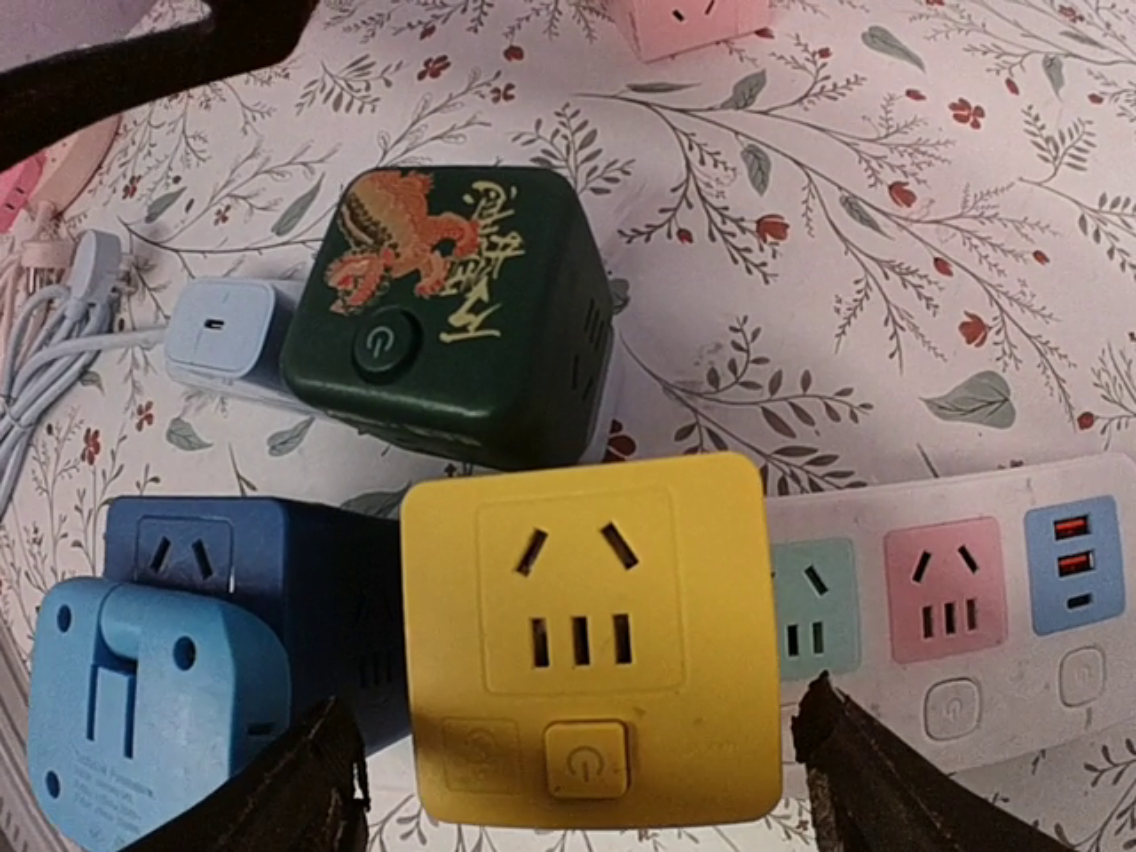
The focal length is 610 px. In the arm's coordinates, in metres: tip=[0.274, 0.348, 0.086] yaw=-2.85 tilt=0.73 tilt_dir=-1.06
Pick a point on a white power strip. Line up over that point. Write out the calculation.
White power strip: at (961, 604)
Going straight down, the gripper lands at: (578, 731)
Offset right in the picture ≈ 0.089 m
Offset up in the picture ≈ 0.013 m
Picture right, in the arm's axes = (cos(yaw), sin(yaw)) = (cos(-2.85), sin(-2.85)) = (-0.958, -0.287)
Picture up, in the arm's axes = (-sin(yaw), cos(yaw)) = (0.287, -0.958)
Move = offset right × picture right + offset up × picture up = 0.089 × (-0.958, -0.287) + 0.013 × (0.287, -0.958) = (-0.082, -0.038) m
Goal = tip + move = (0.274, 0.348) + (-0.082, -0.038) = (0.192, 0.310) m
Distance to move = √((-0.082)² + (-0.038)²) = 0.090 m
Lined up to begin with (within 0.02 m)? 0.090 ≥ 0.02, so no
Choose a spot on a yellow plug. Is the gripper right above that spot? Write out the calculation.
Yellow plug: at (593, 622)
Going straight down, the gripper lands at: (578, 731)
Offset right in the picture ≈ 0.005 m
Offset up in the picture ≈ 0.019 m
Picture right, in the arm's axes = (cos(yaw), sin(yaw)) = (cos(-2.85), sin(-2.85)) = (-0.958, -0.287)
Picture up, in the arm's axes = (-sin(yaw), cos(yaw)) = (0.287, -0.958)
Move = offset right × picture right + offset up × picture up = 0.005 × (-0.958, -0.287) + 0.019 × (0.287, -0.958) = (0.001, -0.020) m
Goal = tip + move = (0.274, 0.348) + (0.001, -0.020) = (0.275, 0.328) m
Distance to move = √(0.001² + (-0.020)²) = 0.02002 m
Lined up (within 0.02 m)? 0.02002 ≥ 0.02, so no
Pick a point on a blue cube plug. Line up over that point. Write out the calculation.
Blue cube plug: at (313, 568)
Going straight down, the gripper lands at: (578, 731)
Offset right in the picture ≈ -0.051 m
Offset up in the picture ≈ 0.028 m
Picture right, in the arm's axes = (cos(yaw), sin(yaw)) = (cos(-2.85), sin(-2.85)) = (-0.958, -0.287)
Picture up, in the arm's axes = (-sin(yaw), cos(yaw)) = (0.287, -0.958)
Move = offset right × picture right + offset up × picture up = -0.051 × (-0.958, -0.287) + 0.028 × (0.287, -0.958) = (0.057, -0.012) m
Goal = tip + move = (0.274, 0.348) + (0.057, -0.012) = (0.331, 0.336) m
Distance to move = √(0.057² + (-0.012)²) = 0.058 m
Lined up to begin with (within 0.02 m)? 0.058 ≥ 0.02, so no
